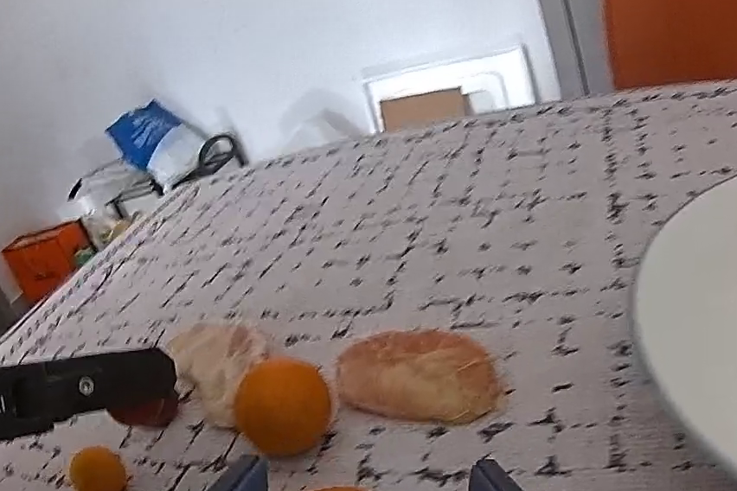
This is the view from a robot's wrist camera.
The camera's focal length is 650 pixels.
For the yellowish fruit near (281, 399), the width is 3.7 centimetres.
